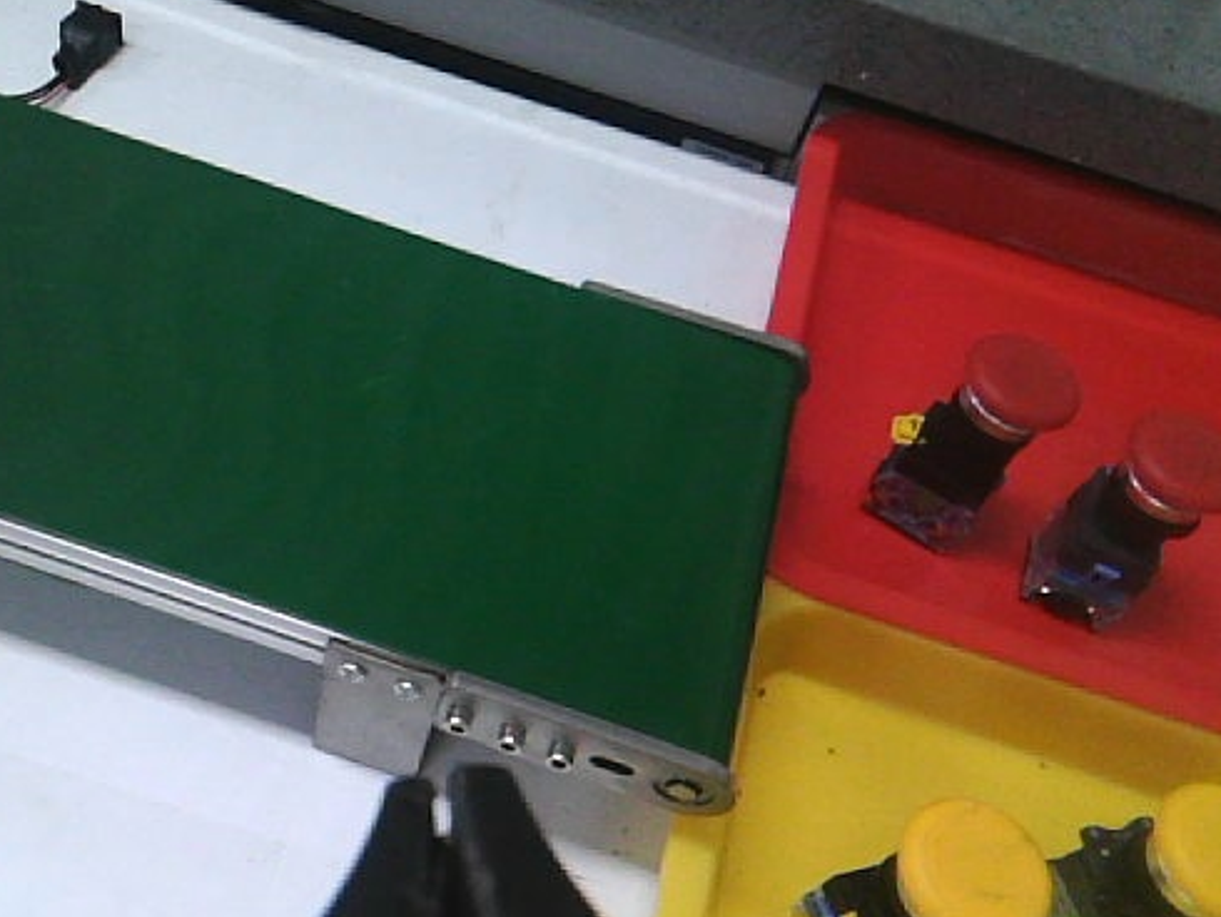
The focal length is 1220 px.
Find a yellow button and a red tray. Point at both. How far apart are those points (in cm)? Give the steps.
Yellow button: pixel (975, 875), depth ~ 29.7 cm
Red tray: pixel (935, 240), depth ~ 53.5 cm
Gap across the image ~ 22.6 cm
Depth gap = 53.5 - 29.7 = 23.8 cm
Distance = sqrt(gap across the image**2 + depth gap**2) = sqrt(22.6**2 + 23.8**2) = 32.8 cm
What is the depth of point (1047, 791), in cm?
39.7
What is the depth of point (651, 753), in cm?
31.4
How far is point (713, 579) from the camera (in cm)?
34.6
